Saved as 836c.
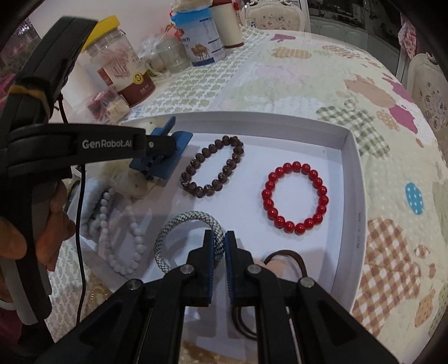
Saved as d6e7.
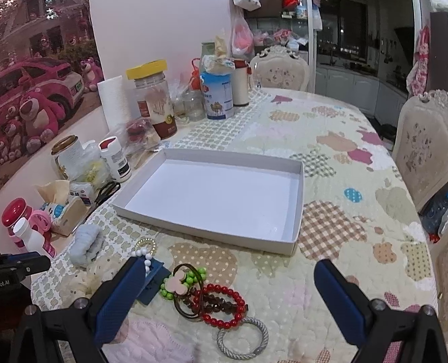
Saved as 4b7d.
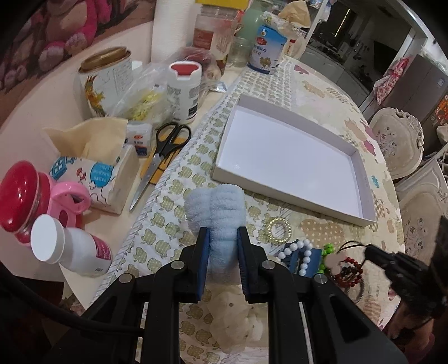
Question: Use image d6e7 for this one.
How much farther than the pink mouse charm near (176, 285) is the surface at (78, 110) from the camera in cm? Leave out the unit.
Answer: 21.5

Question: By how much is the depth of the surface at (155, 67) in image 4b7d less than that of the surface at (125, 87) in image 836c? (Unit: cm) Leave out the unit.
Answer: 10.8

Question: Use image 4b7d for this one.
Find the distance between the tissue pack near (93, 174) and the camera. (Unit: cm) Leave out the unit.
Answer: 16.6

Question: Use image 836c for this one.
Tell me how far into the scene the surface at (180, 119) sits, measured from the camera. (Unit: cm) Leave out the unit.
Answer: 20.8

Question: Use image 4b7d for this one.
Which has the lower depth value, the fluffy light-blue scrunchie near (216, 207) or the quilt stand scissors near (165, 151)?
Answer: fluffy light-blue scrunchie

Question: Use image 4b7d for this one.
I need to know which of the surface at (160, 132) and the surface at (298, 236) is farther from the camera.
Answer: surface at (160, 132)

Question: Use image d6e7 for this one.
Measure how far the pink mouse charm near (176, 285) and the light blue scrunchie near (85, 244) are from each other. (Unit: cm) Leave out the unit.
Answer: 17.8

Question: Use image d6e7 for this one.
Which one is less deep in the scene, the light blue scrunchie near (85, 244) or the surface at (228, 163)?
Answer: light blue scrunchie near (85, 244)

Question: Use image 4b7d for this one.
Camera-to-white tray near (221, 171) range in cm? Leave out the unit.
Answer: 22.3

